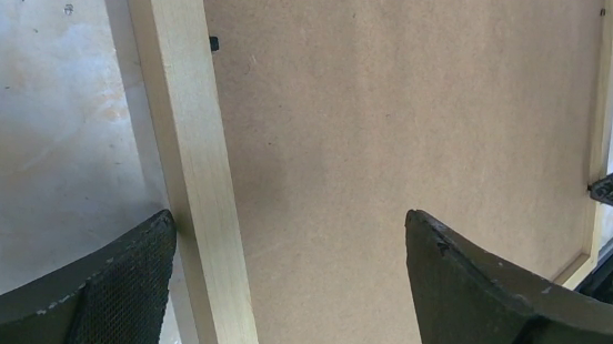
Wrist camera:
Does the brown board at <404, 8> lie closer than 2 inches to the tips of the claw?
no
